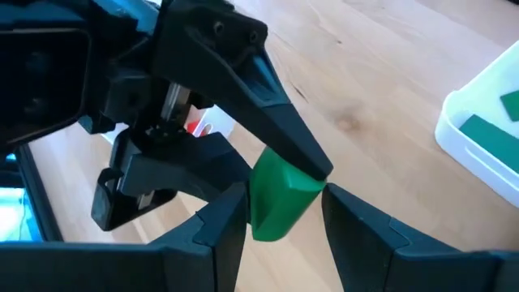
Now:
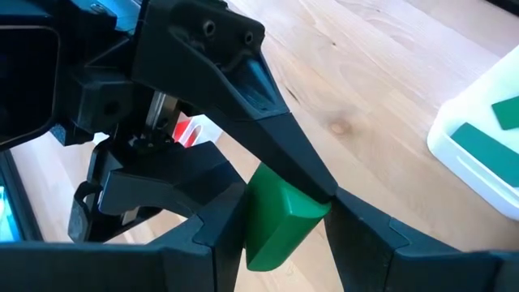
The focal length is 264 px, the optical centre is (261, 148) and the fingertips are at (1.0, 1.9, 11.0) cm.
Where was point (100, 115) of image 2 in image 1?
[123, 106]
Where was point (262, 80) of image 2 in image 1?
[265, 74]
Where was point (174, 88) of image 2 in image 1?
[189, 80]
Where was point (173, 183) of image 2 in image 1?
[186, 167]
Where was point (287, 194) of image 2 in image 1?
[287, 171]
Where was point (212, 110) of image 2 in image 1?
[222, 99]
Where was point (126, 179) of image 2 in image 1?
[145, 163]
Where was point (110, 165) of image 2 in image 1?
[130, 151]
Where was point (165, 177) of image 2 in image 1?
[179, 162]
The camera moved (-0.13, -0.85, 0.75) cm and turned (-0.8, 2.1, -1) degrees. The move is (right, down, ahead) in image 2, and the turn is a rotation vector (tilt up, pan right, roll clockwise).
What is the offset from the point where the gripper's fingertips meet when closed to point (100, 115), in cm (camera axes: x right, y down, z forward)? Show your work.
In image 1: (123, 106)
Lens distortion: small
Without the rotation = (123, 106) rotated by (0.8, -2.1, 1) degrees = (111, 99)
Shift in y = 99 − 115 = -16 px
Pixels from centre = 99 − 148 = -49 px
Depth = (focal length × move down − pixels from centre × move ahead) / shift = (264 × (-0.85) − (-49) × 0.75) / (-16) = (-224.4 − (-36.75)) / (-16) = -187.65 / (-16) = 11.7 cm
Right of the camera = (x − centre x) × depth / focal length = (100 − 261) × 11.7 / 264 = -7.1 cm
Down from the camera = (y − centre y) × depth / focal length = (115 − 148) × 11.7 / 264 = -1.5 cm
Offset = (right, down, depth) − fingertips = (-7.1, -1.5, 11.7) − (1.0, 1.9, 11.0) = (-8.1, -3.4, 0.7) cm
If I closed now, would that point be between the fingertips? no
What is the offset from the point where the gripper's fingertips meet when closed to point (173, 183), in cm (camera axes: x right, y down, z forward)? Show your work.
In image 1: (186, 167)
Lens distortion: small
Without the rotation = (186, 167) rotated by (0.8, -2.1, 1) degrees = (175, 162)
Shift in y = 162 − 183 = -21 px
Pixels from centre = 162 − 148 = 14 px
Depth = (focal length × move down − pixels from centre × move ahead) / shift = (264 × (-0.85) − 14 × 0.75) / (-21) = (-224.4 − 10.5) / (-21) = -234.9 / (-21) = 11.2 cm
Right of the camera = (x − centre x) × depth / focal length = (173 − 261) × 11.2 / 264 = -3.7 cm
Down from the camera = (y − centre y) × depth / focal length = (183 − 148) × 11.2 / 264 = 1.5 cm
Offset = (right, down, depth) − fingertips = (-3.7, 1.5, 11.2) − (1.0, 1.9, 11.0) = (-4.7, -0.4, 0.2) cm
If I closed now, would that point be between the fingertips? maybe
